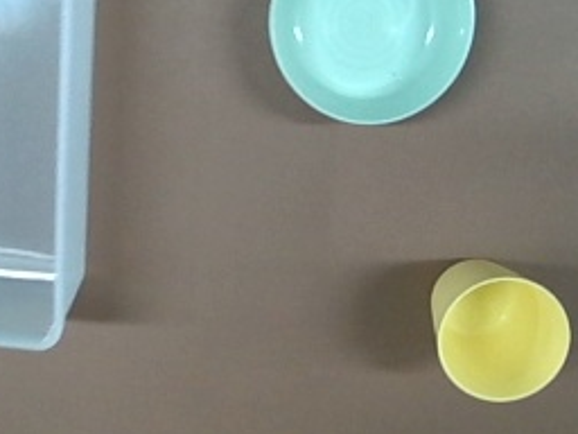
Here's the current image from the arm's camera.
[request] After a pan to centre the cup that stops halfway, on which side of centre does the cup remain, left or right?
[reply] Right
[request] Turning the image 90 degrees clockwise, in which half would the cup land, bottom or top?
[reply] Bottom
